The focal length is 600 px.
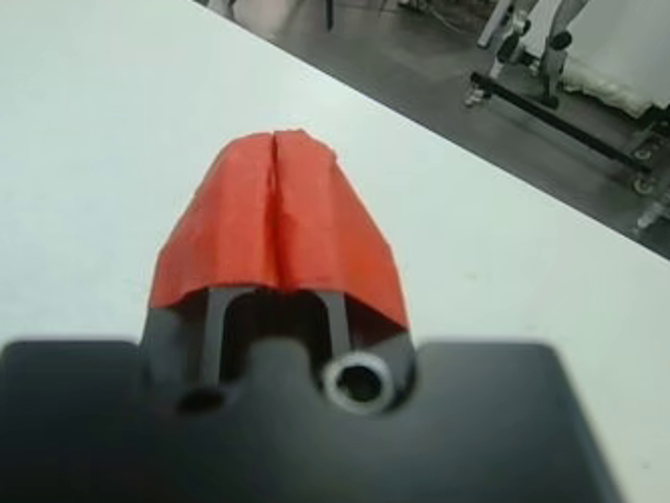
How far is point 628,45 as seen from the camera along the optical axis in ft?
11.904

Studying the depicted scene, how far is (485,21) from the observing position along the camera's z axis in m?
4.642

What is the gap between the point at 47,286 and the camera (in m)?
0.304

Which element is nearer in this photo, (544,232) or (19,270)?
(19,270)

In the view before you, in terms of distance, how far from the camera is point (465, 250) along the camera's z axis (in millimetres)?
474

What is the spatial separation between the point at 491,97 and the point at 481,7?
1965mm

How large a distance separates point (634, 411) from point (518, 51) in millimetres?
3603

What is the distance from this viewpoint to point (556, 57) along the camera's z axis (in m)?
3.460

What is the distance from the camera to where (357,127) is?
0.579 meters

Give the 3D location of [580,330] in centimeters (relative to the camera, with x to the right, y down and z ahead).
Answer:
(16.9, 5.4, 44.5)

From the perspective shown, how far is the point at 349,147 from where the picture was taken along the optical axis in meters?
0.542

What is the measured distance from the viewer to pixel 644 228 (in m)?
2.619

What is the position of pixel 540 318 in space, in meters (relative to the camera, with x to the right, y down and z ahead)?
(0.141, 0.046, 0.439)

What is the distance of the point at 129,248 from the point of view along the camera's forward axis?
0.348 metres

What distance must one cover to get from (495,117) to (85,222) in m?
2.950

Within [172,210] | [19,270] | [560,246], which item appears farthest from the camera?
[560,246]

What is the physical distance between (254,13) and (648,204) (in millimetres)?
2130

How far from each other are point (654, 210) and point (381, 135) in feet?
8.288

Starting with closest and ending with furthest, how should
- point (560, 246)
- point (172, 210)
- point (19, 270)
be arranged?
point (19, 270), point (172, 210), point (560, 246)

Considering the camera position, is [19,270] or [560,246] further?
[560,246]

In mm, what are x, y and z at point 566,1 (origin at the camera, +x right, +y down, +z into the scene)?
(1261, -1374, 3329)

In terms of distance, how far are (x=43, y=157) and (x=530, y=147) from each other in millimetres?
2794
